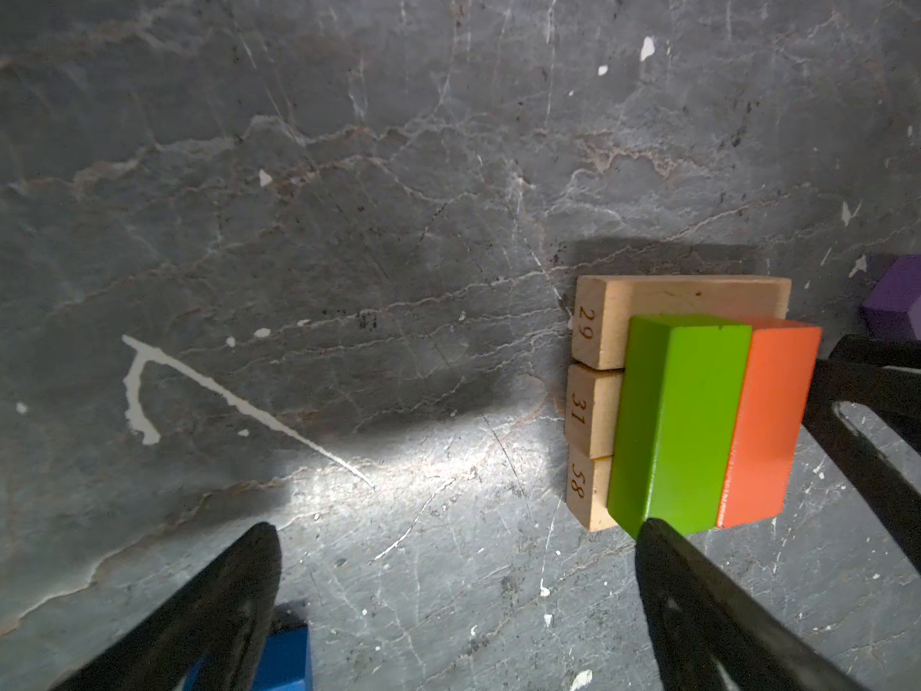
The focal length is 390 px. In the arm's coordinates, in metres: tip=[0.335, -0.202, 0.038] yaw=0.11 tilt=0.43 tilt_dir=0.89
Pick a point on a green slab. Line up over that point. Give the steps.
Green slab: at (685, 351)
Where the gripper would land: (430, 488)
Gap right in the image ≈ 0.061 m
Gap up in the image ≈ 0.043 m
Image right, in the arm's axes = (cos(yaw), sin(yaw)) = (cos(0.11), sin(0.11)) = (0.994, 0.110)
Image up, in the arm's axes = (-sin(yaw), cos(yaw)) = (-0.110, 0.994)
Move = gap right × image right + gap up × image up = 0.061 × (0.994, 0.110) + 0.043 × (-0.110, 0.994) = (0.056, 0.049) m
Goal = tip + move = (0.335, -0.202) + (0.056, 0.049) = (0.391, -0.153) m
Length of the move = √(0.056² + 0.049²) = 0.074 m
Lined up to begin with (within 0.02 m)? 0.074 ≥ 0.02, so no
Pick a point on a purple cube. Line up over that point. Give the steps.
Purple cube: at (911, 308)
Where the gripper would land: (430, 488)
Gap right in the image ≈ 0.192 m
Gap up in the image ≈ 0.046 m
Image right, in the arm's axes = (cos(yaw), sin(yaw)) = (cos(0.11), sin(0.11)) = (0.994, 0.110)
Image up, in the arm's axes = (-sin(yaw), cos(yaw)) = (-0.110, 0.994)
Move = gap right × image right + gap up × image up = 0.192 × (0.994, 0.110) + 0.046 × (-0.110, 0.994) = (0.186, 0.067) m
Goal = tip + move = (0.335, -0.202) + (0.186, 0.067) = (0.521, -0.135) m
Length of the move = √(0.186² + 0.067²) = 0.198 m
Lined up to begin with (within 0.02 m)? 0.198 ≥ 0.02, so no
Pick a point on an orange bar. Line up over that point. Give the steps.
Orange bar: at (784, 341)
Where the gripper would land: (430, 488)
Gap right in the image ≈ 0.098 m
Gap up in the image ≈ 0.042 m
Image right, in the arm's axes = (cos(yaw), sin(yaw)) = (cos(0.11), sin(0.11)) = (0.994, 0.110)
Image up, in the arm's axes = (-sin(yaw), cos(yaw)) = (-0.110, 0.994)
Move = gap right × image right + gap up × image up = 0.098 × (0.994, 0.110) + 0.042 × (-0.110, 0.994) = (0.093, 0.053) m
Goal = tip + move = (0.335, -0.202) + (0.093, 0.053) = (0.428, -0.149) m
Length of the move = √(0.093² + 0.053²) = 0.107 m
Lined up to begin with (within 0.02 m)? 0.107 ≥ 0.02, so no
